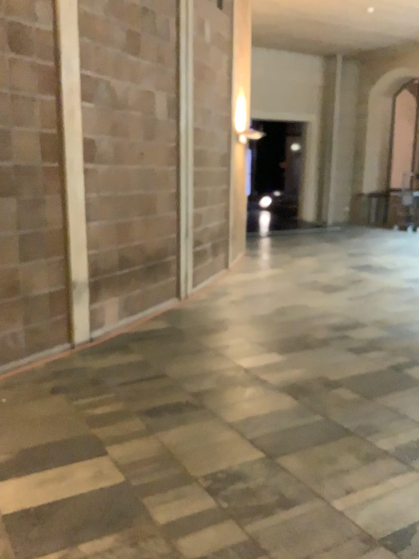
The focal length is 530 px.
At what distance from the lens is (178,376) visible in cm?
399

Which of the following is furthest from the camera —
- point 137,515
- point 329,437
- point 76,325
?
point 76,325

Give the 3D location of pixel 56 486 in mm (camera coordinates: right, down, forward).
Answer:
(-748, 1013, 2567)

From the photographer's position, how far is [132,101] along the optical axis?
492cm

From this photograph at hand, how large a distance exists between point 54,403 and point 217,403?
3.56 feet

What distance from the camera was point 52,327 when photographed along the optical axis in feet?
14.3

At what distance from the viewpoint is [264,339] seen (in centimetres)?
484

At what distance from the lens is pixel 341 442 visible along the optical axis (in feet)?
9.91

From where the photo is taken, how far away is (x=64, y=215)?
435cm

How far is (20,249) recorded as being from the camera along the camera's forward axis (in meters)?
4.00

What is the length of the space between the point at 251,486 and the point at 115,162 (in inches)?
128

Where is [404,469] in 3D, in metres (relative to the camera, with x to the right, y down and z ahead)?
(1.02, 0.99, 2.76)

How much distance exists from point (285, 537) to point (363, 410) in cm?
141

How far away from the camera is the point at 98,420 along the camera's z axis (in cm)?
325

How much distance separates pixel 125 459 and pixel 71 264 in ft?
6.93

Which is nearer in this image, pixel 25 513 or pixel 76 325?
pixel 25 513

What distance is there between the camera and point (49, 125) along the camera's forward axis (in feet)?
13.5

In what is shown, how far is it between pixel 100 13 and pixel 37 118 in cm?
120

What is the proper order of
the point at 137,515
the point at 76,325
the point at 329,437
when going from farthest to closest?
the point at 76,325
the point at 329,437
the point at 137,515

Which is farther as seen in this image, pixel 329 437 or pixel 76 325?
pixel 76 325

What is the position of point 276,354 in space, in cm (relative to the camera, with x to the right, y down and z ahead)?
(57, 64, 448)

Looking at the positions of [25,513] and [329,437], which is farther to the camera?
[329,437]

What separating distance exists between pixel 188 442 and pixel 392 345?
8.14 ft
